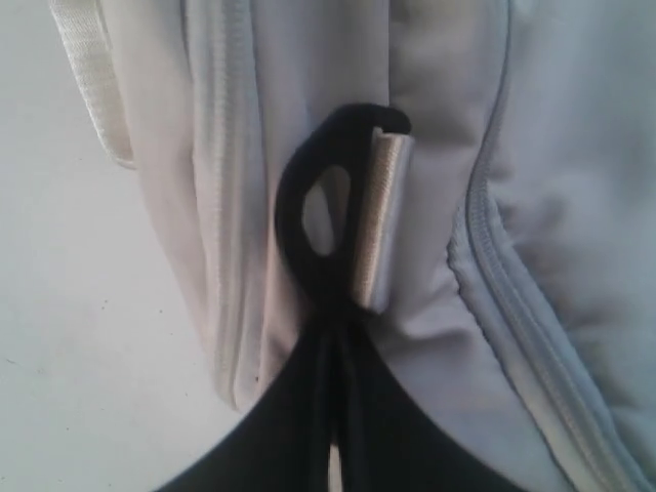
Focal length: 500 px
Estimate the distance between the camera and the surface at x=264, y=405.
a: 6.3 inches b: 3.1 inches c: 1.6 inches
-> b: 3.1 inches
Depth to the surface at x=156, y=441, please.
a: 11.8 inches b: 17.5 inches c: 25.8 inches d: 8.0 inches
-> a: 11.8 inches
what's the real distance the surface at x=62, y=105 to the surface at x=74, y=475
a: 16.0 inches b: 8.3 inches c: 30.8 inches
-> b: 8.3 inches
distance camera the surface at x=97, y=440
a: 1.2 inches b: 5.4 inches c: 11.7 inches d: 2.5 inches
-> c: 11.7 inches
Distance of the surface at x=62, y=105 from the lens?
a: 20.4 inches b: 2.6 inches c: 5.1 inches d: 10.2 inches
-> d: 10.2 inches
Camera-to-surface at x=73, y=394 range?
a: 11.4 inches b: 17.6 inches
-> a: 11.4 inches
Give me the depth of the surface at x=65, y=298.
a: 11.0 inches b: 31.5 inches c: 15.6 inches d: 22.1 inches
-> a: 11.0 inches
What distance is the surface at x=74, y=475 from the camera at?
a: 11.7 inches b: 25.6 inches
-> a: 11.7 inches
